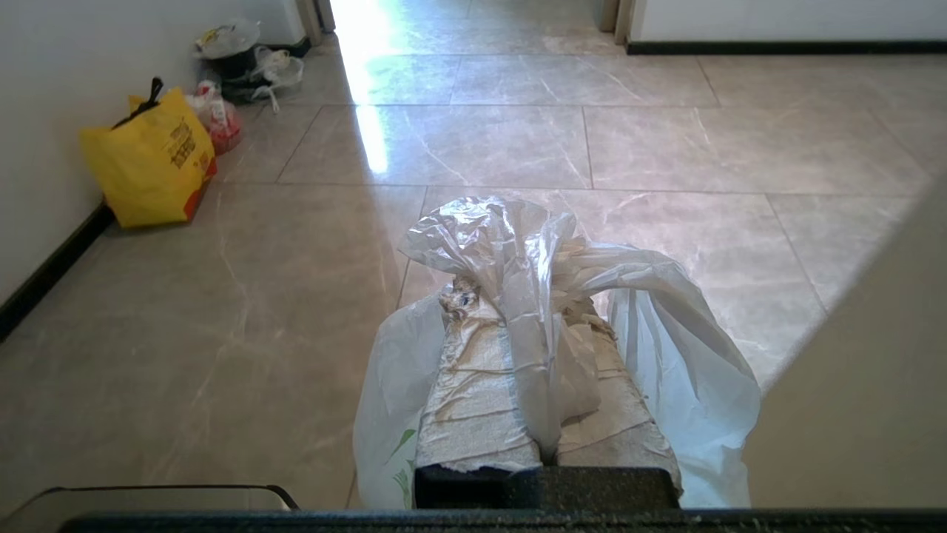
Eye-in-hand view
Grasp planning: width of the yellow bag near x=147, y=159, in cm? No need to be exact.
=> 29 centimeters
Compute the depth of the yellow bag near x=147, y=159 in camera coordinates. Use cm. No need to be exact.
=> 106 centimeters
